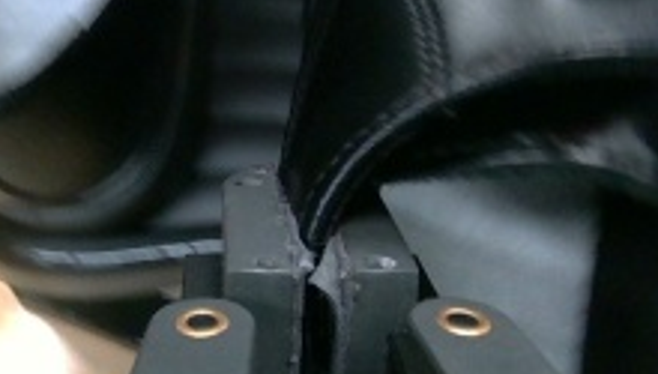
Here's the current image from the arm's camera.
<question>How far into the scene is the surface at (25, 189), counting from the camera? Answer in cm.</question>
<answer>15.9</answer>
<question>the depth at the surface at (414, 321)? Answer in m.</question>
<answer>0.073</answer>
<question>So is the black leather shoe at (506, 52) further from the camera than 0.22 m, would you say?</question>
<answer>No.</answer>
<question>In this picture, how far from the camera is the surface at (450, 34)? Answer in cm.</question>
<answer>9.1</answer>
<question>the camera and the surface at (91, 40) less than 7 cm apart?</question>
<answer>No.</answer>
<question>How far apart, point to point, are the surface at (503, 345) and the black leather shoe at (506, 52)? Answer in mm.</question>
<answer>40</answer>
